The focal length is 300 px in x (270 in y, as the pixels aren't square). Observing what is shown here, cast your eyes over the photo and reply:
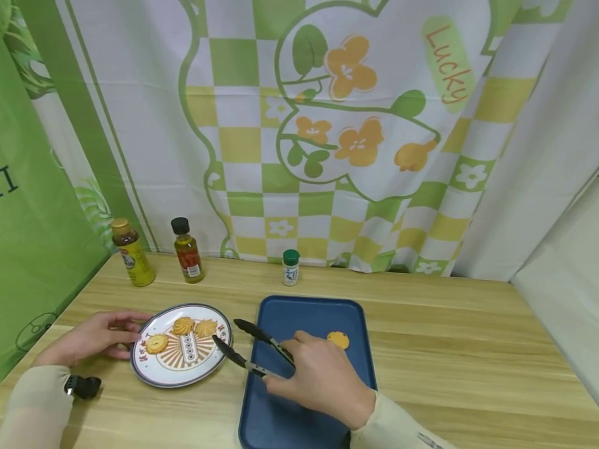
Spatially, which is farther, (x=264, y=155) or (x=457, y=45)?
(x=264, y=155)

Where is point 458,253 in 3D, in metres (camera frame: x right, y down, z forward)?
(0.367, 0.073, 0.707)

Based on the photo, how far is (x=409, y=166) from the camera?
535mm

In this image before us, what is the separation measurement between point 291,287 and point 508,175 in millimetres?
505

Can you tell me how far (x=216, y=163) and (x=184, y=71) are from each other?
0.558 ft

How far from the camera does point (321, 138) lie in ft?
1.69

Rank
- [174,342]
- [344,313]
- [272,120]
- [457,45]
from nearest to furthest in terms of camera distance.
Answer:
[457,45] < [272,120] < [174,342] < [344,313]

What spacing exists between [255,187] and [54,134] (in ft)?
1.34

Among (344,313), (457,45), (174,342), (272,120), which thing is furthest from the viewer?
(344,313)

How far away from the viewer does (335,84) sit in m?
0.46

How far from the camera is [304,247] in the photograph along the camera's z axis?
71.8cm

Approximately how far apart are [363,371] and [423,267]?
0.32 meters

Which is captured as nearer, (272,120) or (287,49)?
(287,49)

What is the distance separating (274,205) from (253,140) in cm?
15.4

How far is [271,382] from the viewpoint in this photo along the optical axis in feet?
1.43

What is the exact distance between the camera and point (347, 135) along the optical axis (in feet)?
1.73

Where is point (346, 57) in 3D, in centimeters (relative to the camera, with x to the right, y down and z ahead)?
(6.7, -26.5, 43.1)

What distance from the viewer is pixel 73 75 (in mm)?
492

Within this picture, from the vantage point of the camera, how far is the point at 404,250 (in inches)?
29.92

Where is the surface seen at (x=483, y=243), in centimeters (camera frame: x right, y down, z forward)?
(41.5, 4.8, 68.9)

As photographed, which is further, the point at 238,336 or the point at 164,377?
the point at 238,336

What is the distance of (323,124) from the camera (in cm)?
49.9

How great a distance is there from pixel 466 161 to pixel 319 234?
1.064 feet
